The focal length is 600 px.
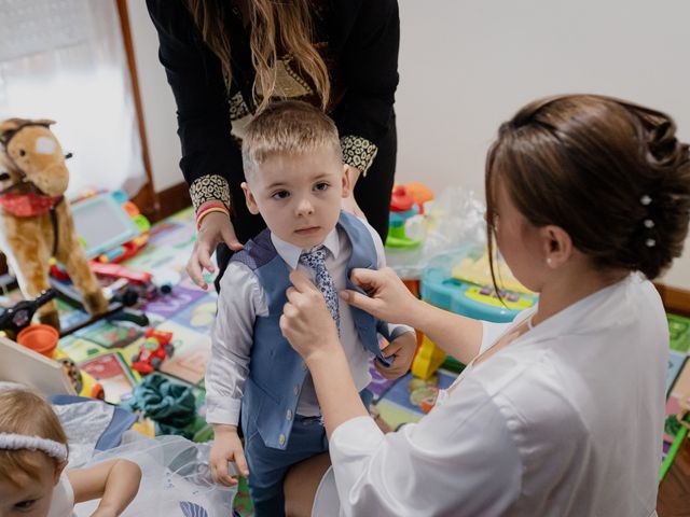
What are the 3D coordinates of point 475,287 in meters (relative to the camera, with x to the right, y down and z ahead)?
(0.44, 0.09, 2.00)

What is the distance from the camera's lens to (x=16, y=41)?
2.37 meters

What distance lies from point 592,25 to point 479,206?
777mm

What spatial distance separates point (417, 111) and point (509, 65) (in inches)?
18.6

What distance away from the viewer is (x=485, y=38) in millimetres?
2451

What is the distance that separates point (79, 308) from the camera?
2479 millimetres

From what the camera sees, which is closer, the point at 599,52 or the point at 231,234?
the point at 231,234

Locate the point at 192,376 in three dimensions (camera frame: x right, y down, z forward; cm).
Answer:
(-52, 41, 207)

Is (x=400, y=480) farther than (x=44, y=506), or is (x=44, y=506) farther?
(x=44, y=506)

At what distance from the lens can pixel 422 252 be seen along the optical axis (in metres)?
2.23

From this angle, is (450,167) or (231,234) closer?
(231,234)

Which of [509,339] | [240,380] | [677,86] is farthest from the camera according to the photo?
[677,86]

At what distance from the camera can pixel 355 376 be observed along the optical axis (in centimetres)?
117

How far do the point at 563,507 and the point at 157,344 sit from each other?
171 centimetres

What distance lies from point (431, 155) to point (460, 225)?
0.55 metres

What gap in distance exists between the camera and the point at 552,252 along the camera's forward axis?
0.68 metres

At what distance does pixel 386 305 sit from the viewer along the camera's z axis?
3.44 ft

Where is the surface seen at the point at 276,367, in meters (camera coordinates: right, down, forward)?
(-0.12, 0.20, 1.08)

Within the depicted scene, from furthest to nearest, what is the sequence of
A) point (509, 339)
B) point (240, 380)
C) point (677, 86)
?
point (677, 86)
point (240, 380)
point (509, 339)

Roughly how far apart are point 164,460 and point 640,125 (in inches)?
48.1

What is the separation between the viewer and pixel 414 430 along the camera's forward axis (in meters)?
0.75

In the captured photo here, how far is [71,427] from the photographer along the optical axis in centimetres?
152

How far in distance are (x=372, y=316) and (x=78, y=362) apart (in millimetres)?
1492
